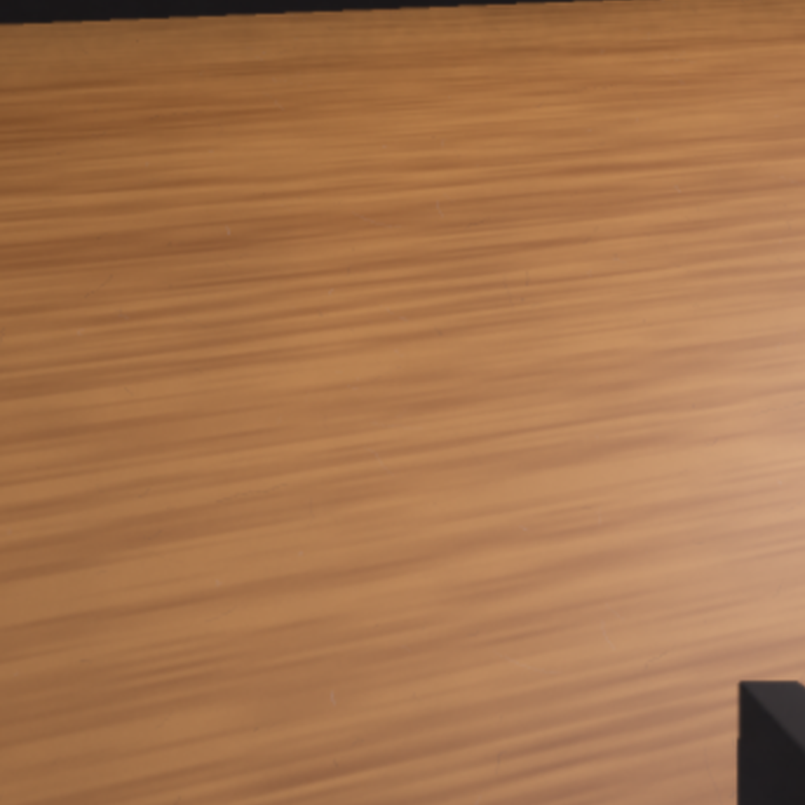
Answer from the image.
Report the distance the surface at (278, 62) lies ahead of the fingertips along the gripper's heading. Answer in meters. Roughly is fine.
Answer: 0.32 meters.
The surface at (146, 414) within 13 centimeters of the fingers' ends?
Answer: No.
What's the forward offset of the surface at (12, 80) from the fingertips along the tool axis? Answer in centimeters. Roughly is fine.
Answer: 29 centimeters.
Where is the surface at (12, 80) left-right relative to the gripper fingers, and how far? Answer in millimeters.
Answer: Left by 153 millimeters.
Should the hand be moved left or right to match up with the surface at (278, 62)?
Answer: Left.
